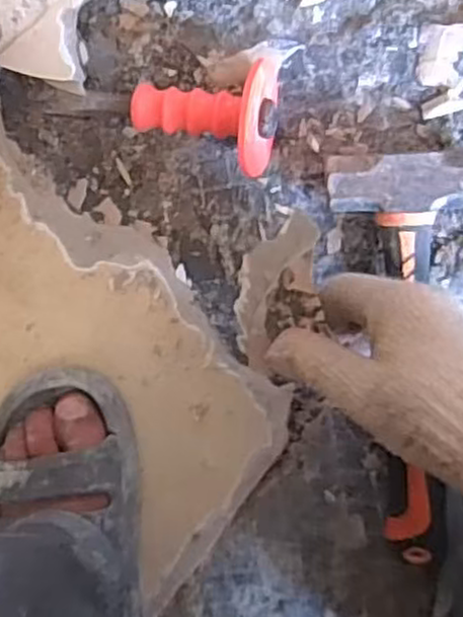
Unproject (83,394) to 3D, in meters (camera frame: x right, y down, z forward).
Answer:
(-0.108, 0.059, 0.540)

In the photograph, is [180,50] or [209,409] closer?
[180,50]

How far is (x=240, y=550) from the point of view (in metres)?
0.596

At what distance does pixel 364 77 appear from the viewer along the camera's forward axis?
1.649ft

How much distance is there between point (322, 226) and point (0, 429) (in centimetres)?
27.7

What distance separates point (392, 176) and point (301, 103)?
0.085m

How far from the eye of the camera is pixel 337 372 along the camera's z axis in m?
0.403

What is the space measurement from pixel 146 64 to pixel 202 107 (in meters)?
0.074

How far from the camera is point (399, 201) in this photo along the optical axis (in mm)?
484

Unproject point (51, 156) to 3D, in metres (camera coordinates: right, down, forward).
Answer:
(-0.136, -0.115, 0.529)

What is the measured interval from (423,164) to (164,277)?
197mm

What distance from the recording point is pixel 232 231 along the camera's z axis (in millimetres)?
536

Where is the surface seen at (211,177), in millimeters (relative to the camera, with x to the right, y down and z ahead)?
(-15, -97, 527)

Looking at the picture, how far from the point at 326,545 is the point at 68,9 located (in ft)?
1.434

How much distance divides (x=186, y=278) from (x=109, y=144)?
0.115 metres

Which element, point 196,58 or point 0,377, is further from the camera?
point 0,377

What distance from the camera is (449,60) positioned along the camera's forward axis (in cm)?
49.6

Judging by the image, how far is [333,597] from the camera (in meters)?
0.597

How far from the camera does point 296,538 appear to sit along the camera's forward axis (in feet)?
1.935

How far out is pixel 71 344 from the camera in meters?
0.551
